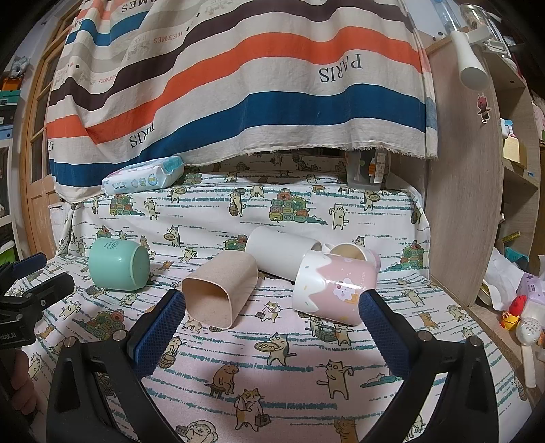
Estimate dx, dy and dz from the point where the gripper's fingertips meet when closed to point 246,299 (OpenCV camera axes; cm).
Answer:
(-3.6, 5.6, 13.7)

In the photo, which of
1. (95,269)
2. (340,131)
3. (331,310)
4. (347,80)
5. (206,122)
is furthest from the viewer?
(206,122)

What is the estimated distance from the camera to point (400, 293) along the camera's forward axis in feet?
0.98

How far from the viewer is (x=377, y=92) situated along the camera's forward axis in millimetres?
266

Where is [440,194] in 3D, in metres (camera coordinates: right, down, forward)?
(0.336, -0.072, 0.314)

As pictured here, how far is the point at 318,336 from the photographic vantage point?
22.2 cm

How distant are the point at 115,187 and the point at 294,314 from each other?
0.48 metres

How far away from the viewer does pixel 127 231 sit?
42.2 cm

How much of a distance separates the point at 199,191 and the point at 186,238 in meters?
0.11

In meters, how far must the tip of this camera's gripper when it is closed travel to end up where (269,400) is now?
0.12

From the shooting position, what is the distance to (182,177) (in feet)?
1.61

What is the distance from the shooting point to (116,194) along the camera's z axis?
40.4 cm

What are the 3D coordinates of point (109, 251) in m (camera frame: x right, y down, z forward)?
(-0.256, 0.034, 0.255)

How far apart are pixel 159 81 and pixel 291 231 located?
526 mm

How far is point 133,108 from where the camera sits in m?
0.39

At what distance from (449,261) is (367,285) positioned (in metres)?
0.24

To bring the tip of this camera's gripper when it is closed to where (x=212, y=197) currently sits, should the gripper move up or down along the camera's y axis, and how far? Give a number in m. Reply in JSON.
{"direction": "up", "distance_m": 0.101}

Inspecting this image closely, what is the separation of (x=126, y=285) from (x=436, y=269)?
56.8 cm

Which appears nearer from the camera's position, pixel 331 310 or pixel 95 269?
pixel 331 310

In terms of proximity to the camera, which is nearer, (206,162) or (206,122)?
(206,122)

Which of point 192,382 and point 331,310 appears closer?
point 192,382

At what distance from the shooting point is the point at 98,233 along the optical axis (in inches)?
17.02

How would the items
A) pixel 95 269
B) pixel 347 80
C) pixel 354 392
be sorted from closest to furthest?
pixel 354 392, pixel 95 269, pixel 347 80

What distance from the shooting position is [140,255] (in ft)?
0.96

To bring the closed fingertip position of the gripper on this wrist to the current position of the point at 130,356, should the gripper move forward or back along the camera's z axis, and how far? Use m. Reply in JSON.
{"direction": "back", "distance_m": 0.075}

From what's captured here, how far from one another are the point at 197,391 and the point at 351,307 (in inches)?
7.15

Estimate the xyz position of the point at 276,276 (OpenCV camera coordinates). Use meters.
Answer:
(0.006, 0.082, 0.366)
